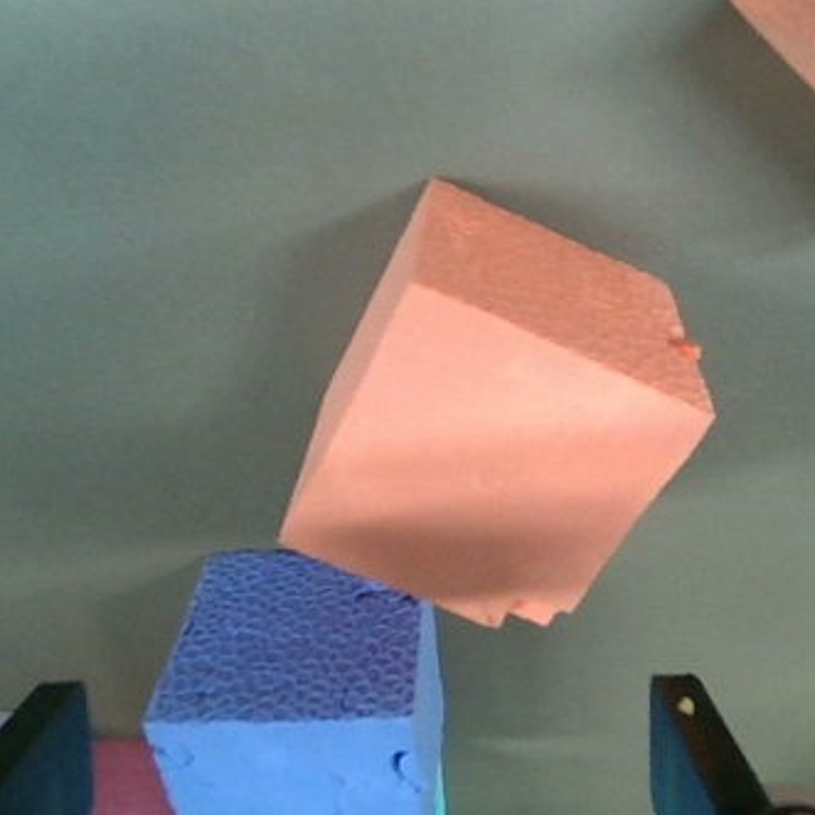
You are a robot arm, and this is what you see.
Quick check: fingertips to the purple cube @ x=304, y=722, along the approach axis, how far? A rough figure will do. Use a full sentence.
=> Along where the gripper points, the separation between its tips and the purple cube @ x=304, y=722 is 0.04 metres.
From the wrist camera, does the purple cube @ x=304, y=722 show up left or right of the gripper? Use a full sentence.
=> To bring the tool in line with the purple cube @ x=304, y=722, nudge it left.
